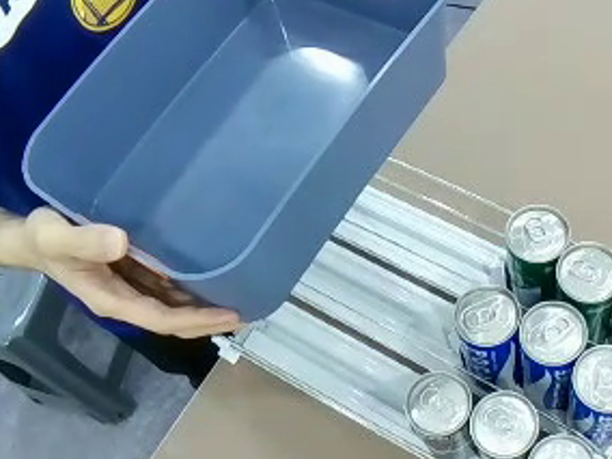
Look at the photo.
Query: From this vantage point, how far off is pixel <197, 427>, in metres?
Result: 0.748 metres.
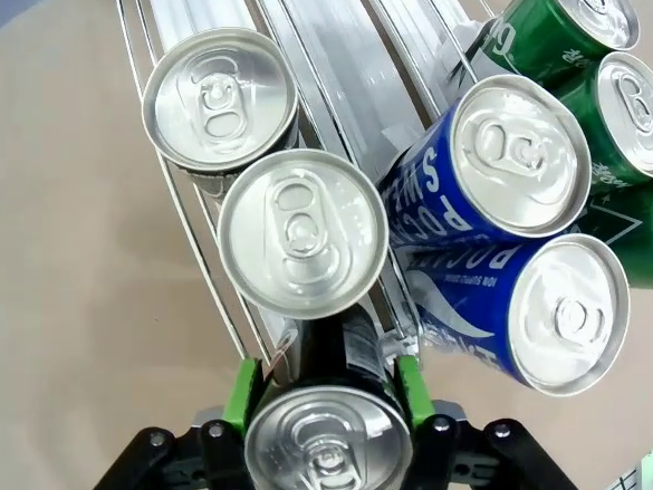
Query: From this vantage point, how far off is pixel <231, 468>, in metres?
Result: 0.083 metres.
